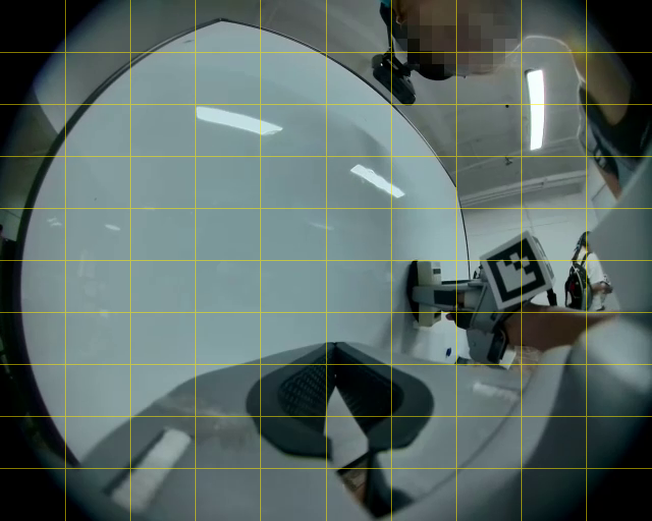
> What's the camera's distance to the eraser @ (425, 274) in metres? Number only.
0.238
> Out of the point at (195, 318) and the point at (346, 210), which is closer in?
point at (195, 318)
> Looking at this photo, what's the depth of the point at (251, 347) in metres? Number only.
0.113
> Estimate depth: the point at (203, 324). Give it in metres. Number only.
0.095
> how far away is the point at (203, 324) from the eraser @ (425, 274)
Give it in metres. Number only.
0.302
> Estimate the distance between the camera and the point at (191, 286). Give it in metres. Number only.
0.093
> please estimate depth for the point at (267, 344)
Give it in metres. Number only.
0.121
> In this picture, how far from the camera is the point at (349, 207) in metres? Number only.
0.186
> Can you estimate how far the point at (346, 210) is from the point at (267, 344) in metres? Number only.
0.167
